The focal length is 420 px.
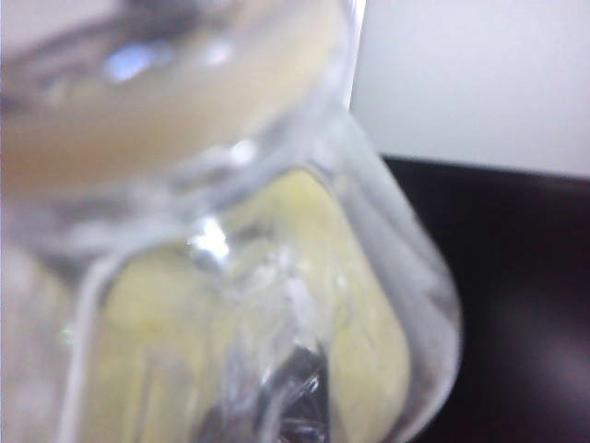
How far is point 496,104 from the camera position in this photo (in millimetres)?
298

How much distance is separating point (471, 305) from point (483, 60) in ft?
0.61

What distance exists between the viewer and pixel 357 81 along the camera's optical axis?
324 mm

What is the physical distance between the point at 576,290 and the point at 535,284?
0.02m

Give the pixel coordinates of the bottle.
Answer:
[239, 305]

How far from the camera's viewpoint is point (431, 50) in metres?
0.31

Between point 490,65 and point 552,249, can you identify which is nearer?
point 552,249

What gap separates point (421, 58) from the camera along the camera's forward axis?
0.31m

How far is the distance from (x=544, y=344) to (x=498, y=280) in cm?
3.6

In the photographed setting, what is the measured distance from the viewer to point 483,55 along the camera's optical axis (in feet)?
0.98

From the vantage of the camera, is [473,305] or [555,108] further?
[555,108]

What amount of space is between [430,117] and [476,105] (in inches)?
1.26

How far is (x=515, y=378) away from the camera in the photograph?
20.3 cm

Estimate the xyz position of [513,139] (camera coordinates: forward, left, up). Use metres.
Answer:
(0.296, -0.150, 0.056)

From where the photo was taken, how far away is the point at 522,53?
291 mm

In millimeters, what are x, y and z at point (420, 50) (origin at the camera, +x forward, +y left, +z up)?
(309, -89, 125)

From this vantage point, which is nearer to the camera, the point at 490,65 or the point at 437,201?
the point at 437,201

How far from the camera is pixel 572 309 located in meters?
0.19
